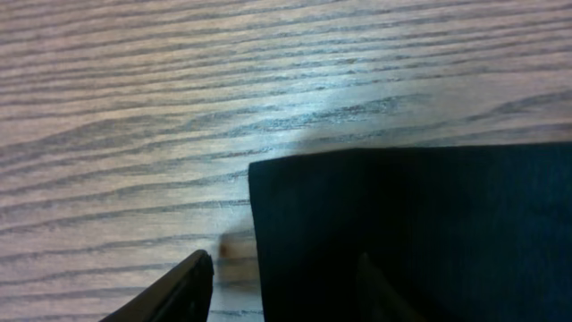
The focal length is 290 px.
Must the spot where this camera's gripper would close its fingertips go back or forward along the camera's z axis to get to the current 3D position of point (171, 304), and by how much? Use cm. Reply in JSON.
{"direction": "back", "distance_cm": 3.1}

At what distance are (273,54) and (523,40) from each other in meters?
0.085

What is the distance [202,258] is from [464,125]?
0.315 feet

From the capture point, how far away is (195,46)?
113mm

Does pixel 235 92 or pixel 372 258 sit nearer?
pixel 372 258

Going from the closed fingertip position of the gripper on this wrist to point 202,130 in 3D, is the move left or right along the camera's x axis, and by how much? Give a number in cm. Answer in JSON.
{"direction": "left", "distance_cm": 3.1}

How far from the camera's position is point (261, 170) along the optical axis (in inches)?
4.07

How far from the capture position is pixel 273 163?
0.338 feet

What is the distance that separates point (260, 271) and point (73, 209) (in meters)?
0.083

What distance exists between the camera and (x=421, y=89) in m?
0.100

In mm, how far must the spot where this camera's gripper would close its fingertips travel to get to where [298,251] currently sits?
8

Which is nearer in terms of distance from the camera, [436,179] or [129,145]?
[436,179]

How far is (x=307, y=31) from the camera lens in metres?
0.107

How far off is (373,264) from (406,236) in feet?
0.061

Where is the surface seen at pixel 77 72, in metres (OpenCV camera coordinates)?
(-0.086, -0.036, 0.120)

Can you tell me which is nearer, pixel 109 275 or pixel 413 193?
pixel 413 193

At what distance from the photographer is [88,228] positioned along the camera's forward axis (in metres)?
0.118

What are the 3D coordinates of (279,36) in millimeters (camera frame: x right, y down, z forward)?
(-2, -46, 108)

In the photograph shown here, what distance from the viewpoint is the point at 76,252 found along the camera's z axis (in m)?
0.119

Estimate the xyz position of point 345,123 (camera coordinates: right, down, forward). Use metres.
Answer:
(0.022, -0.013, 0.104)

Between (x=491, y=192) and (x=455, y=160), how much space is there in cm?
1.4

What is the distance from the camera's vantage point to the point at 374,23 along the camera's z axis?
10.3cm

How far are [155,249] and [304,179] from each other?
0.217ft

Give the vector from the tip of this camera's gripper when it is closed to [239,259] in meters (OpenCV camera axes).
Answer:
(-0.016, 0.003, 0.014)

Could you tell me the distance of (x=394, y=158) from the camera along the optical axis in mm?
95
